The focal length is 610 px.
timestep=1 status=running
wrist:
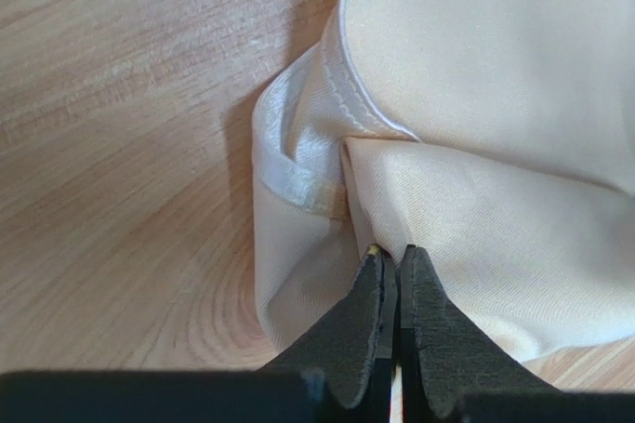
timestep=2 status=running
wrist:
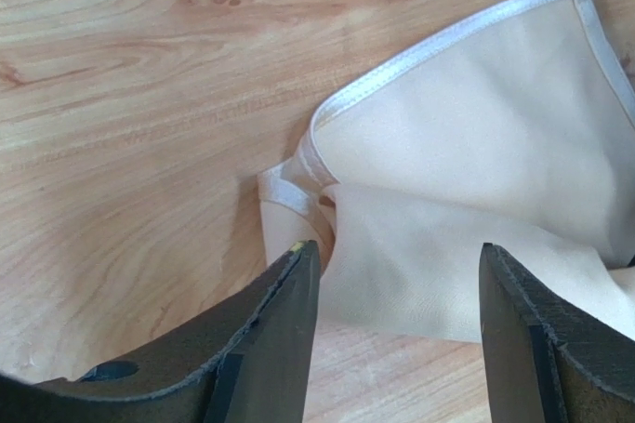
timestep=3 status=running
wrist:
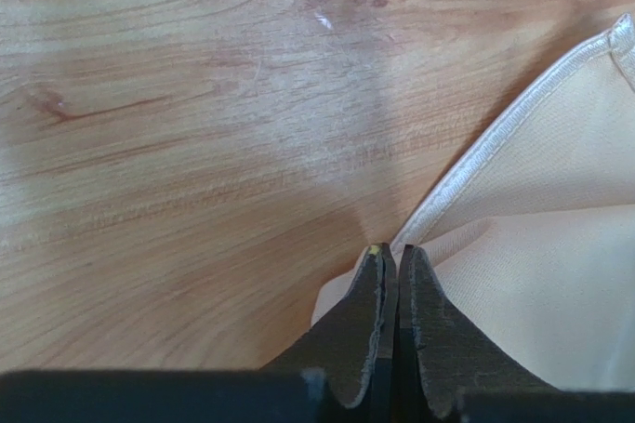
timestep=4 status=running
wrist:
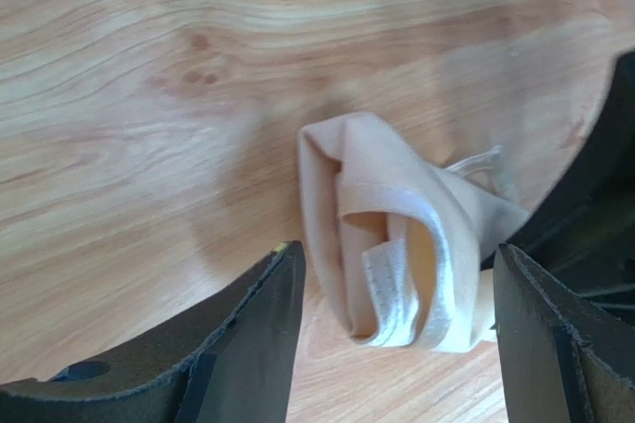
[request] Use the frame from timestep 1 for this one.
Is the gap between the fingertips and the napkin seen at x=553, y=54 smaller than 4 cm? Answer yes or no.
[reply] No.
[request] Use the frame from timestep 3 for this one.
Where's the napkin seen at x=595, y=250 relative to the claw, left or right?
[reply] Right.
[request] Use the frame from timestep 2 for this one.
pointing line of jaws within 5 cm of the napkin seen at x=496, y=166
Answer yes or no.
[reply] No.
